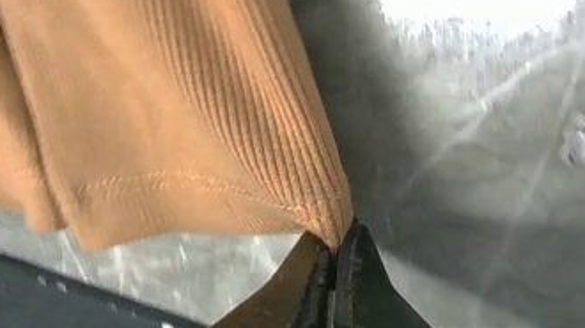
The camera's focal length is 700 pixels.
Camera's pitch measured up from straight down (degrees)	46°
